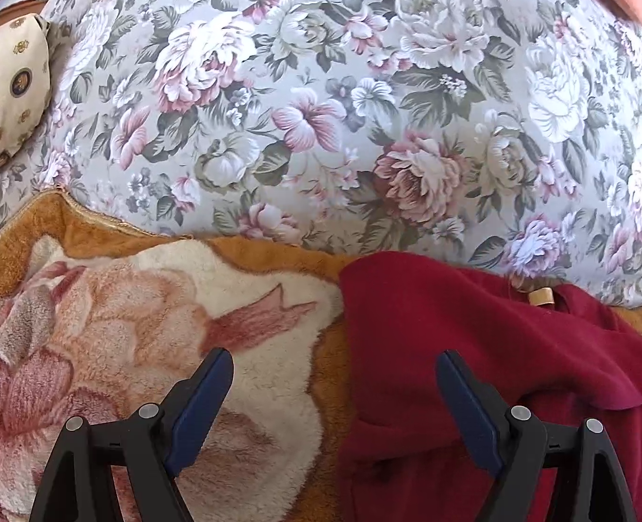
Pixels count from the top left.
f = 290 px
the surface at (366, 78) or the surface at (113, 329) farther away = The surface at (366, 78)
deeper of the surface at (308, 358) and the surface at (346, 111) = The surface at (346, 111)
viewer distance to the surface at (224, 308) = 218 mm
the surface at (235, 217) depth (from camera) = 289 mm
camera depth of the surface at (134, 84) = 245 mm
